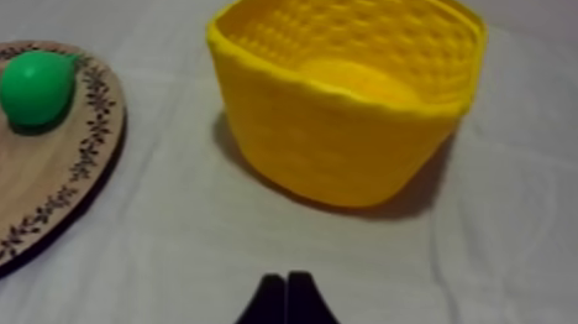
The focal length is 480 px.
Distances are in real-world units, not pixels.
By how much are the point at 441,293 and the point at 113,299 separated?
21.1 centimetres

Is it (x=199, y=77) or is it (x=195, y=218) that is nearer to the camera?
(x=195, y=218)

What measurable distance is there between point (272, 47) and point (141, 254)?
0.208 meters

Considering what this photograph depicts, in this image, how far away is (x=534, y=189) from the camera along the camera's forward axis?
1.252ft

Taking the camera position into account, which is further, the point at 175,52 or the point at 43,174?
the point at 175,52

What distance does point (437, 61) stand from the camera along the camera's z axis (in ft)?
1.333

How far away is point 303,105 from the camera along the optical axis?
0.277m

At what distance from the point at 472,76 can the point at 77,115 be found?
310 millimetres

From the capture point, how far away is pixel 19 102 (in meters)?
0.339

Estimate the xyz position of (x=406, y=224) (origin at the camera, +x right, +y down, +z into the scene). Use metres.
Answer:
(0.085, 0.045, 0.340)

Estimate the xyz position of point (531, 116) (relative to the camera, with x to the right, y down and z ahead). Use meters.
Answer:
(0.257, -0.050, 0.462)

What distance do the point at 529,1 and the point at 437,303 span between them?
493mm

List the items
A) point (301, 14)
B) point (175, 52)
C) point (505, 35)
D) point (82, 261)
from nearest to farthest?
1. point (82, 261)
2. point (301, 14)
3. point (175, 52)
4. point (505, 35)

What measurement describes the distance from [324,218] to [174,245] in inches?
4.14

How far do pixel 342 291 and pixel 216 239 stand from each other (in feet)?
0.292

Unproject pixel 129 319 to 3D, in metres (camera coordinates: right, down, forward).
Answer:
(-0.096, 0.093, 0.263)

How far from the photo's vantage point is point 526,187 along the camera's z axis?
382 mm

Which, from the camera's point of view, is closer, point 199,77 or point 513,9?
point 199,77

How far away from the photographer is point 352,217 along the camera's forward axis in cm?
34.0

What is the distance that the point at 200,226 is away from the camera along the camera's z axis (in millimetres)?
320

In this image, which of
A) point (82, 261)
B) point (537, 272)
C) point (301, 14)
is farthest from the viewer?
point (301, 14)

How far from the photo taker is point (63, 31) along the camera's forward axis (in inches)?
19.31

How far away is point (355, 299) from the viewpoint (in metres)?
0.290
